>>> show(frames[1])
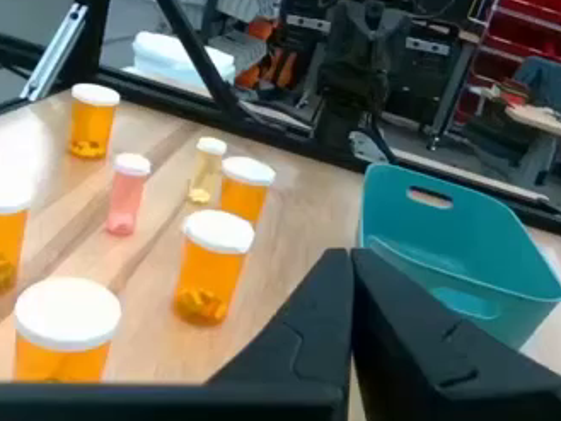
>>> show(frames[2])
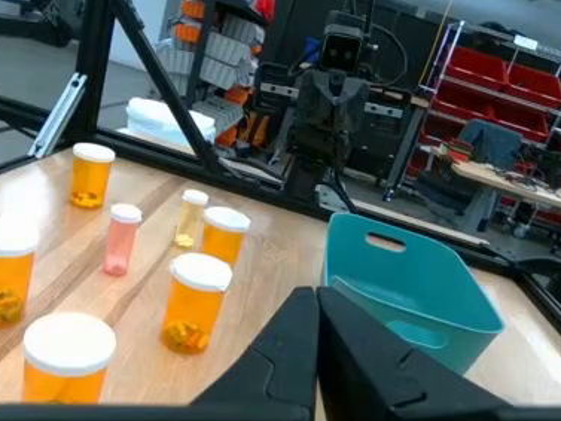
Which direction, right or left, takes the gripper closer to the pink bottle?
left

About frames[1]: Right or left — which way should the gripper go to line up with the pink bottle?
left

